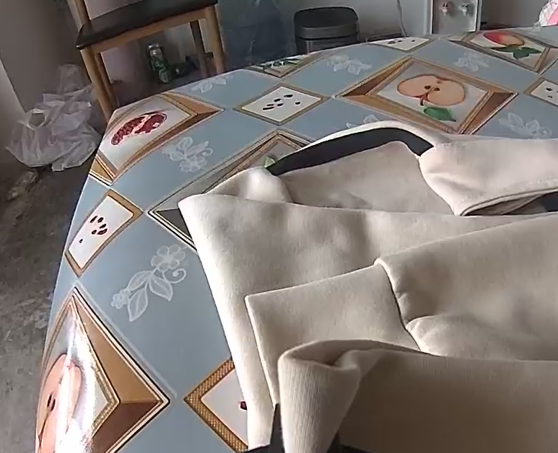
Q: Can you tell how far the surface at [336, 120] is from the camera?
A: 381mm.
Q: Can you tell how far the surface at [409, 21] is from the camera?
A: 1733mm.
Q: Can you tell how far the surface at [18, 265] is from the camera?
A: 1054mm.
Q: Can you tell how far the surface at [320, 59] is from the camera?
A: 486mm.
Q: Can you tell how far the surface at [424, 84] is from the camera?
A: 417mm.
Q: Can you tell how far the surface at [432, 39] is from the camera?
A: 508mm.
